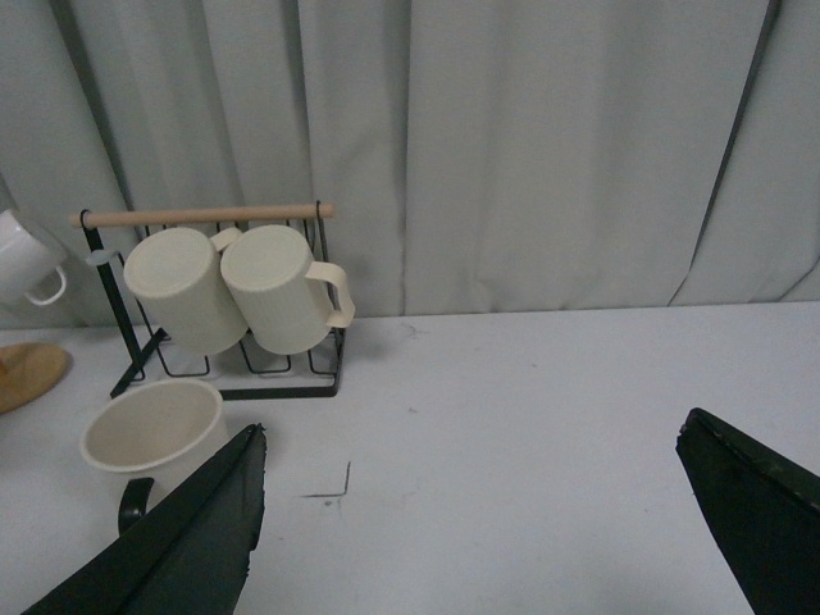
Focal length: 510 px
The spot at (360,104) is 25.5 cm above the table.
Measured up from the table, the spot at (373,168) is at 19.4 cm.
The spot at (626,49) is 29.4 cm above the table.
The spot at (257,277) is 14.8 cm above the table.
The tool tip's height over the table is 26.2 cm.
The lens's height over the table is 33.4 cm.
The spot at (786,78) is 26.8 cm above the table.
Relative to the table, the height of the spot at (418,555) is 0.0 cm.
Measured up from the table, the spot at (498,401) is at 0.0 cm.
